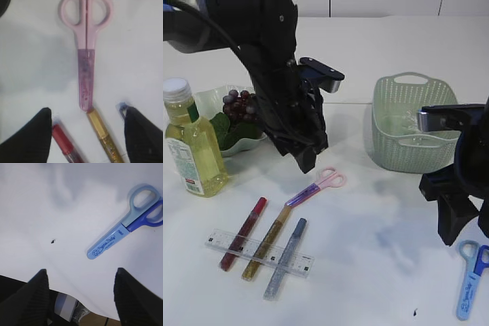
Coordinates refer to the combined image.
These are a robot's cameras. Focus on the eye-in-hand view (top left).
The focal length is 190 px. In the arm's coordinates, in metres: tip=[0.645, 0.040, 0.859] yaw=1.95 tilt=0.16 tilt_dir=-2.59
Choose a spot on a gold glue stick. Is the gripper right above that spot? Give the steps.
Gold glue stick: at (105, 140)
Spot straight below the gripper: (89, 83)
Gap right in the image ≈ 0.020 m
Gap up in the image ≈ -0.062 m
Image right, in the arm's axes = (cos(yaw), sin(yaw)) = (cos(1.95), sin(1.95)) = (-0.370, 0.929)
Image up, in the arm's axes = (-sin(yaw), cos(yaw)) = (-0.929, -0.370)
Move = gap right · image right + gap up · image up = 0.020 · (-0.370, 0.929) + (-0.062) · (-0.929, -0.370) = (0.050, 0.042) m
New position = tip + move = (0.645, 0.040) + (0.050, 0.042) = (0.695, 0.082) m
Length of the move = √(0.050² + 0.042²) = 0.065 m
Lined up (within 0.02 m)? 0.065 ≥ 0.02, so no
